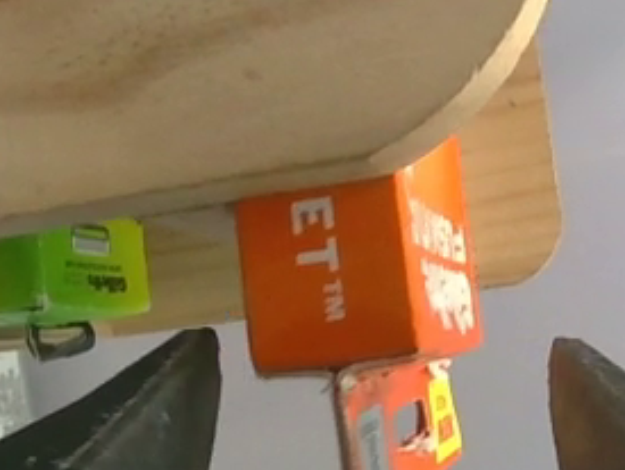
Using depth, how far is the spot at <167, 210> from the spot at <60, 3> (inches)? That's roughly 1.2 in.
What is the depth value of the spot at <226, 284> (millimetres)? Roughly 523 mm from the viewpoint.
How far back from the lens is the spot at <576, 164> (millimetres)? Depth: 734 mm.
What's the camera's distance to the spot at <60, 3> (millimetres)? Looks like 119 mm.
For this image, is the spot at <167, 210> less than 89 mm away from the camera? no
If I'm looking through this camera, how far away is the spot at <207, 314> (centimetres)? Looks like 52.4 cm.
